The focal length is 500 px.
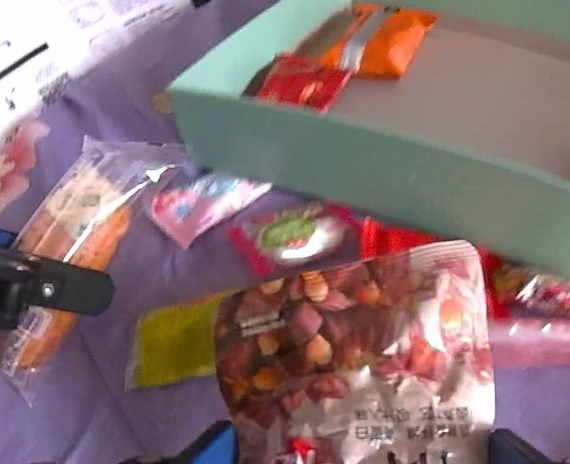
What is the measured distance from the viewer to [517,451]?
0.317 feet

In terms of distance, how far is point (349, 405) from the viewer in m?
0.128

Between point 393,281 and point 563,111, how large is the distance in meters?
0.241

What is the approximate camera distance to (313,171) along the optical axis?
25.7 cm

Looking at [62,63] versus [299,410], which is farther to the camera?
[62,63]

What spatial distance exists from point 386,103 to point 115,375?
234 millimetres

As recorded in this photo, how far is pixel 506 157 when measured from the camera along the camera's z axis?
0.888 ft

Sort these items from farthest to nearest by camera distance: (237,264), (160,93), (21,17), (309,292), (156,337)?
(21,17)
(160,93)
(237,264)
(156,337)
(309,292)

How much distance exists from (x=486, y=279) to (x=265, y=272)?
105 mm

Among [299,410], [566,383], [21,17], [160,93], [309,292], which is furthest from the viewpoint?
[21,17]

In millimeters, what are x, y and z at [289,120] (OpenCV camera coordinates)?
(1, -54, 238)

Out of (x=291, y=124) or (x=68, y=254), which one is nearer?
(x=68, y=254)

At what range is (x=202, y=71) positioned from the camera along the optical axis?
0.290 meters

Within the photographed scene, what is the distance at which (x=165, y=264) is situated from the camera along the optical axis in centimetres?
26.1

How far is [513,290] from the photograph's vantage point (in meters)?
0.201

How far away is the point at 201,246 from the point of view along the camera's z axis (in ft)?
0.868

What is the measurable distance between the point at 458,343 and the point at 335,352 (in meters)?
0.036

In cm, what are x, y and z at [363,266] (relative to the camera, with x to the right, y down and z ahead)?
(2.4, 1.1, 15.1)

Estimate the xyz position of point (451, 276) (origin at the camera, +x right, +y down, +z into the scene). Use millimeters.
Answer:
(49, 13, 140)

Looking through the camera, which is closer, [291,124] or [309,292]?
[309,292]

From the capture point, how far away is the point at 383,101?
32.2 centimetres

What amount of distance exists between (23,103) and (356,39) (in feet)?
1.161

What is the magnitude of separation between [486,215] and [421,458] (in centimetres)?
13.3
